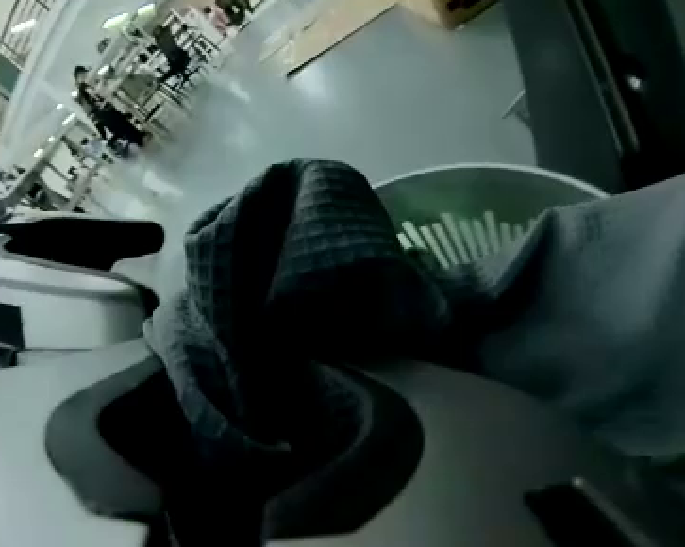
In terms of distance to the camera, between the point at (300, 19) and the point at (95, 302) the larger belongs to the point at (300, 19).
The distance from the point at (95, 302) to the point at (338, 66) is 1233 mm.
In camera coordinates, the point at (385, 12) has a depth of 963 mm.
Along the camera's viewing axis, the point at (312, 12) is 1520 mm out.
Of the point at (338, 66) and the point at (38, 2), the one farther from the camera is the point at (38, 2).
